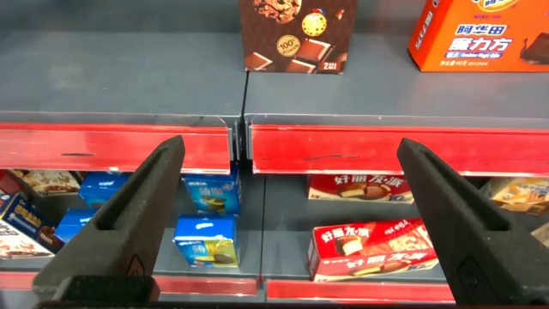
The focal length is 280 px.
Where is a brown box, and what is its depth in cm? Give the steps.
Location: (296, 30)
Edges: (243, 36), (350, 36)
Size in the image = 350 − 243 = 107 px
Real size ≈ 8.9 cm
Depth = focal length × real size / size in the image = 280 × 8.9 / 107 = 23.3 cm
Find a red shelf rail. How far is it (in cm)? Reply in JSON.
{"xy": [79, 147], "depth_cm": 23.0}
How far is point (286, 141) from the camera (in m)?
0.220
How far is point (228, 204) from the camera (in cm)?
57.3
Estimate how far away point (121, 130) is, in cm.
22.3
